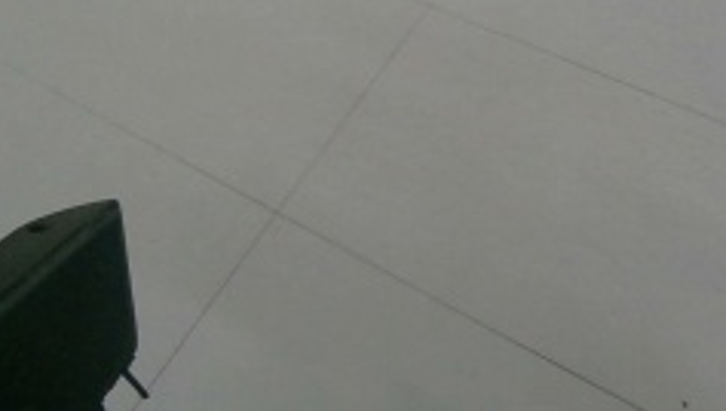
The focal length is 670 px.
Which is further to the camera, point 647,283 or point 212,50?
point 212,50

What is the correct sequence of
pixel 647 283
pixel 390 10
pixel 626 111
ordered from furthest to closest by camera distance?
pixel 390 10 → pixel 626 111 → pixel 647 283

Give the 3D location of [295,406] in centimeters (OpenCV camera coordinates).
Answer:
(-1.7, 5.3, 17.7)

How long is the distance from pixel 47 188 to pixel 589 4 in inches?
7.46

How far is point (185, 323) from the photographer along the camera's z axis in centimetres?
19.0

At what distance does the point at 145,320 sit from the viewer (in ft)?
0.63

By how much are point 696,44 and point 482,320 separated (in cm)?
11.9

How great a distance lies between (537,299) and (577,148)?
0.05 m

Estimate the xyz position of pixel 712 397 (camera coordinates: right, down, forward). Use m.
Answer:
(0.089, 0.049, 0.166)

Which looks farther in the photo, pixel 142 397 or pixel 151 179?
pixel 151 179

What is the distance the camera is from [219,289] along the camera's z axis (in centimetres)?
19.4

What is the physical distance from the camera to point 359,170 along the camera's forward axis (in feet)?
0.68

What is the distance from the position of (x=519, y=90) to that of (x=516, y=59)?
0.041ft

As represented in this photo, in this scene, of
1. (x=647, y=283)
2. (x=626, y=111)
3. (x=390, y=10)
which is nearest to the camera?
(x=647, y=283)

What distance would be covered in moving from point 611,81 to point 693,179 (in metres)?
0.04

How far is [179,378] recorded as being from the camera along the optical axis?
184 mm

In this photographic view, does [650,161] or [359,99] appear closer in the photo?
[650,161]

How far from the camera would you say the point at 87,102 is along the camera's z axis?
9.00 inches

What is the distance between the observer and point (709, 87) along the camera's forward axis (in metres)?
0.20

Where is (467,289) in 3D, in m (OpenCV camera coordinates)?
(0.029, 0.023, 0.185)

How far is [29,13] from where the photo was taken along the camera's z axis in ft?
0.82

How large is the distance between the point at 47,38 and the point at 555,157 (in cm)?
18.3

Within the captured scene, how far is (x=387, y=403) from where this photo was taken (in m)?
0.17
